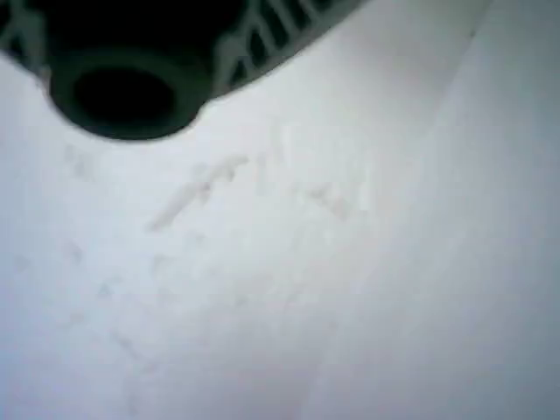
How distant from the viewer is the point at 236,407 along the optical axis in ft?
0.802

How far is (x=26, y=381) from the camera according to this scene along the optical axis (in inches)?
8.91

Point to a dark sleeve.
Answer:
[122,95]
